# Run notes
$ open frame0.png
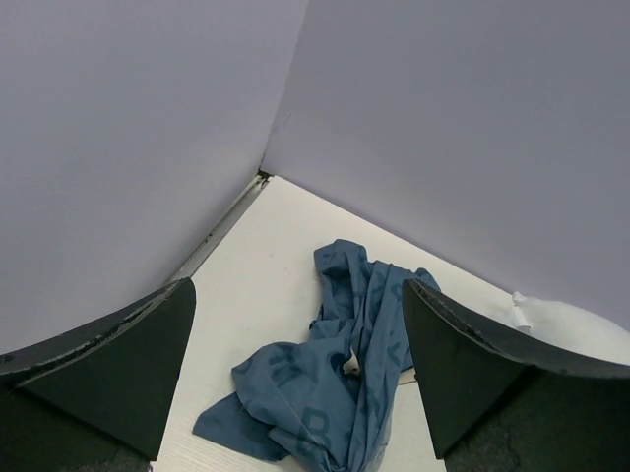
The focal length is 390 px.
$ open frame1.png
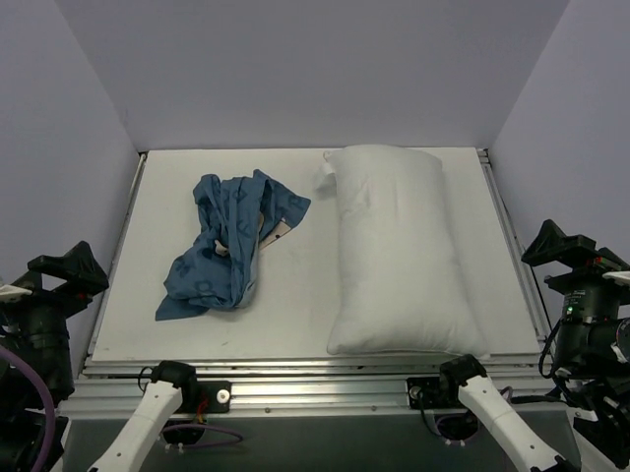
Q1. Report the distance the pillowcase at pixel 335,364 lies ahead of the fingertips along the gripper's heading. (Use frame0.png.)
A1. 13.4 cm

